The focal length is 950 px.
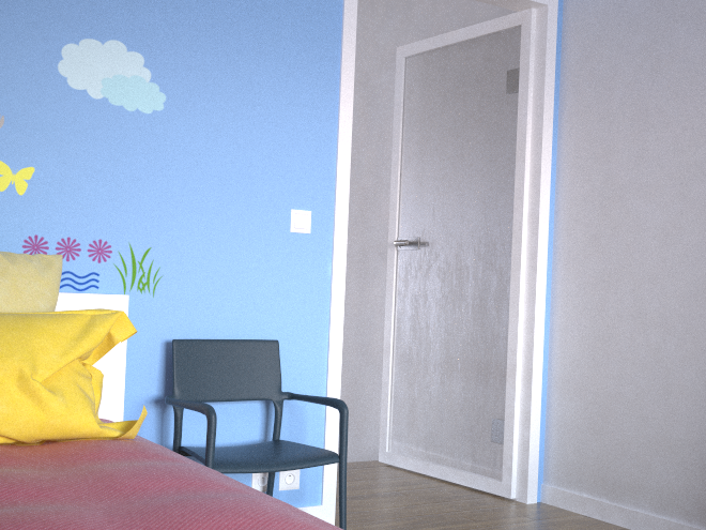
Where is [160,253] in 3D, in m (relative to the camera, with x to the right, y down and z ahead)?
(-0.62, -0.04, 3.08)

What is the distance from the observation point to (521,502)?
3.91 m

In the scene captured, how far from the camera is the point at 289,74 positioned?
333cm

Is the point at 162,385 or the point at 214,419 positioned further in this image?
the point at 162,385

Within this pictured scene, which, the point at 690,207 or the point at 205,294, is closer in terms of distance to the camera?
the point at 205,294

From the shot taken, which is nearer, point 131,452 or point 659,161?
point 131,452

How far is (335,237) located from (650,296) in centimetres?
120

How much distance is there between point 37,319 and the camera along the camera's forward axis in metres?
2.29

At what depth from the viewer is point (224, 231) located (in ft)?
10.5

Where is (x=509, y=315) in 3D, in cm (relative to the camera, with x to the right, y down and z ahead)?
(67, 21, 400)

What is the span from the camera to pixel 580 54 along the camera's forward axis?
153 inches

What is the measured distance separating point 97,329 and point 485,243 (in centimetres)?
219

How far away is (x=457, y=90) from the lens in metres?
4.37

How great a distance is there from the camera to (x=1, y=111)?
2.83 meters

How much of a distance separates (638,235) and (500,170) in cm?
75

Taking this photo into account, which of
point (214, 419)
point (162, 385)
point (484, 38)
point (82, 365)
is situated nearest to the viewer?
point (82, 365)

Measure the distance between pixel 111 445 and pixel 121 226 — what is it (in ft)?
3.27

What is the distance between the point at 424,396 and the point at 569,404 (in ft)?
2.70

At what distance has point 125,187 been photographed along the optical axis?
3023 millimetres

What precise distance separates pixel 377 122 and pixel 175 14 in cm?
221

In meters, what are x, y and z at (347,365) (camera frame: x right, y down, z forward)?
(-0.03, 0.57, 5.35)

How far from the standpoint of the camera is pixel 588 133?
383cm

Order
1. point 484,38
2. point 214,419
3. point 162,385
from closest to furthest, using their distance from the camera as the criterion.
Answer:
point 214,419 → point 162,385 → point 484,38
